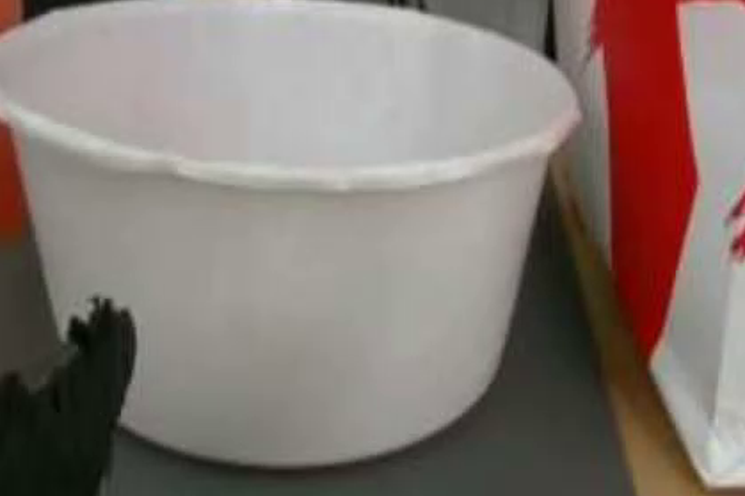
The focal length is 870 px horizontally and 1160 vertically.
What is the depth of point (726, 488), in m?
0.335
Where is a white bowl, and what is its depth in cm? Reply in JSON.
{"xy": [297, 184], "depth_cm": 25.2}
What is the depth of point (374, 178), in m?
0.256
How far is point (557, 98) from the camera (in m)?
0.358
